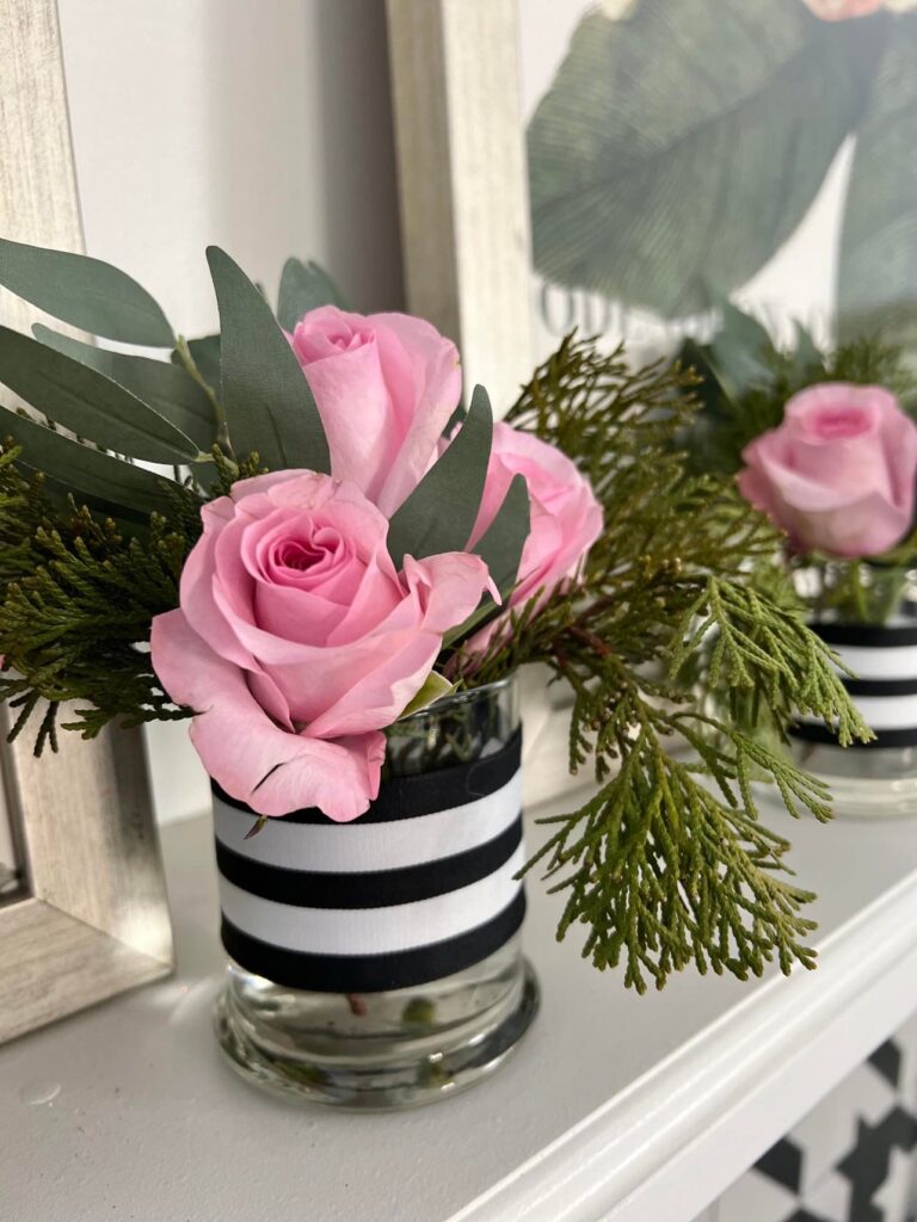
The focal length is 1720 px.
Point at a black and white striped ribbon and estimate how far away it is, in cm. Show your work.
Pixel: (376, 881)
Endpoints: (222, 925), (521, 843)
Apparent size = √((521 − 222)² + (925 − 843)²) = 310 px
Actual size ≈ 7.1 cm
Depth = focal length × actual size ÷ apparent size = 1720 × 7.1 ÷ 310 = 39.4 cm
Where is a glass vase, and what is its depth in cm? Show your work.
Pixel: (383, 921)
Endpoints: (302, 1098), (508, 679)
Apparent size = √((508 − 302)² + (1098 − 679)²) = 467 px
Actual size ≈ 10.8 cm
Depth = focal length × actual size ÷ apparent size = 1720 × 10.8 ÷ 467 = 39.8 cm
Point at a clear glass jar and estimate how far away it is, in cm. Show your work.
Pixel: (424, 1010)
Endpoints: (333, 1102), (512, 679)
Apparent size = √((512 − 333)² + (1102 − 679)²) = 459 px
Actual size ≈ 10.7 cm
Depth = focal length × actual size ÷ apparent size = 1720 × 10.7 ÷ 459 = 40.1 cm
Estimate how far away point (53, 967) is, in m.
0.429
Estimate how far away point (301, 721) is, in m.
0.355
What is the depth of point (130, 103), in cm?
48.6
